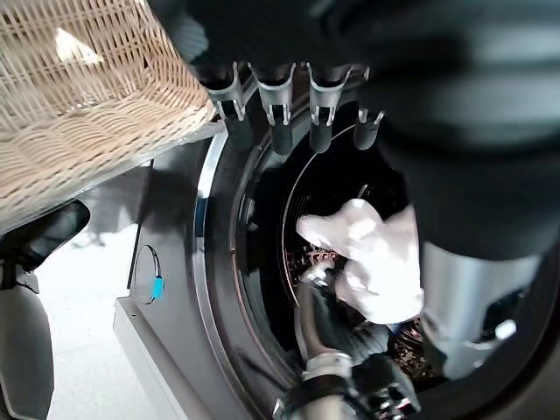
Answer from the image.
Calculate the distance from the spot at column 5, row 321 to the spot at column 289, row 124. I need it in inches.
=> 12.0 inches
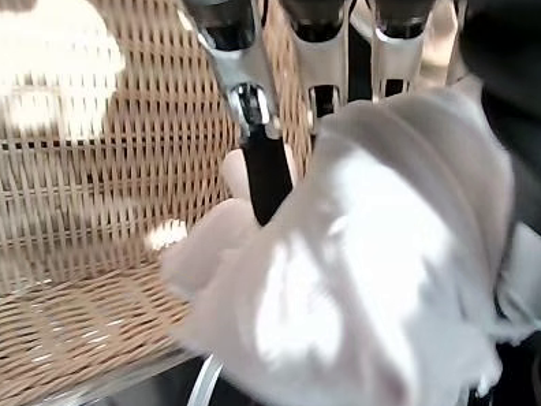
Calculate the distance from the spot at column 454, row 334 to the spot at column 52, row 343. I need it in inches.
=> 9.0 inches
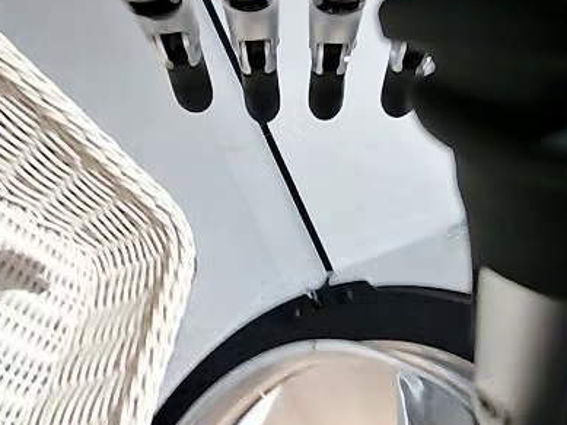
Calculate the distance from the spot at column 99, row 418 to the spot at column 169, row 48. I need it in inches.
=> 8.0 inches
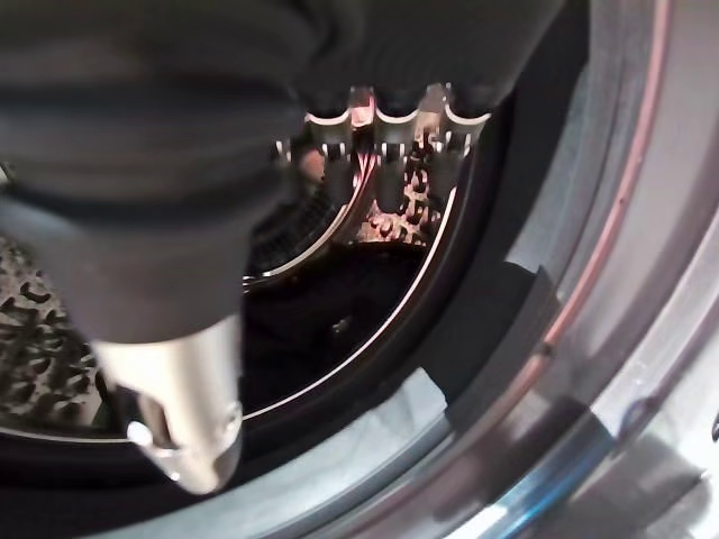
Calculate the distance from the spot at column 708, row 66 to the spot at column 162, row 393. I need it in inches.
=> 7.7 inches
